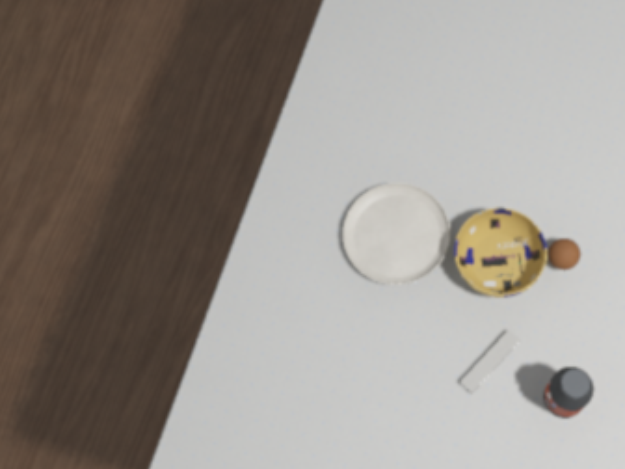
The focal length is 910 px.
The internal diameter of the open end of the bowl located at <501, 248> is 107 millimetres.
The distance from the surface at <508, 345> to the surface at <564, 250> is 133 millimetres.
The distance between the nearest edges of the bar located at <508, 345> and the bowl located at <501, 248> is 39 millimetres.
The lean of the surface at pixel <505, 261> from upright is 90 degrees.
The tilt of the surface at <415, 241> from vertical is 90 degrees.
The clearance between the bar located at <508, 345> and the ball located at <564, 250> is 96 millimetres.
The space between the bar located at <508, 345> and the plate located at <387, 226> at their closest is 116 millimetres.
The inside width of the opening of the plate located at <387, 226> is 132 millimetres.
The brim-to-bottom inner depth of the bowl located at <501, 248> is 41 millimetres.
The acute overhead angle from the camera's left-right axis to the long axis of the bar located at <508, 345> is 44 degrees.
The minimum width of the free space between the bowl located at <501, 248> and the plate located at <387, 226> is 14 millimetres.
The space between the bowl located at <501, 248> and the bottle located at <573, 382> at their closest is 103 millimetres.
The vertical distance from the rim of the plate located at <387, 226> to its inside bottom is 12 millimetres.
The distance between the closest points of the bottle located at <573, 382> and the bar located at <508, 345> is 57 millimetres.
